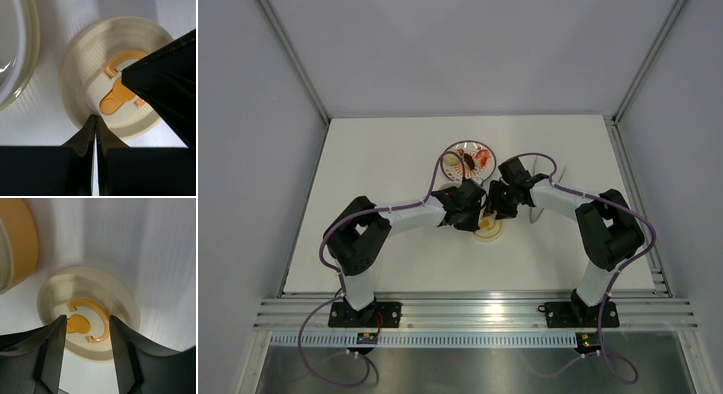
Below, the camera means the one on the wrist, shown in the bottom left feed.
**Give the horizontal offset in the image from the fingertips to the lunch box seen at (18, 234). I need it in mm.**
My estimate is 58 millimetres left.

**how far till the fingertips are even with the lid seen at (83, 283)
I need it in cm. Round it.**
Approx. 2 centimetres.

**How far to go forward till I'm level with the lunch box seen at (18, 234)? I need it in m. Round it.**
The lunch box seen at (18, 234) is 0.05 metres ahead.

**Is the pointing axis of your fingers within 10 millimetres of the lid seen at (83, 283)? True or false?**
false

